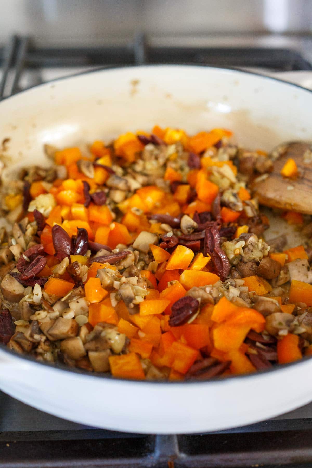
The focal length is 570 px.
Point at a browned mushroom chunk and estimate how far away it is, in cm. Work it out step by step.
Pixel: (63, 328)
Endpoints: (49, 333), (77, 325)
Size in pixels = √((77 − 49)² + (333 − 325)²) = 29 px
Physical size ≈ 2.2 cm
Depth = focal length × physical size ÷ size in pixels = 570 × 2.2 ÷ 29 = 43.2 cm
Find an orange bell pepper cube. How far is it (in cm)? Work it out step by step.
Pixel: (193, 334)
Endpoints: (171, 329), (209, 339)
Size in pixels = √((209 − 171)² + (339 − 329)²) = 39 px
Physical size ≈ 2.8 cm
Depth = focal length × physical size ÷ size in pixels = 570 × 2.8 ÷ 39 = 40.9 cm
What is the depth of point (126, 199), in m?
0.562
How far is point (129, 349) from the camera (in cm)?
41.1
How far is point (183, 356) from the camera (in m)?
0.402
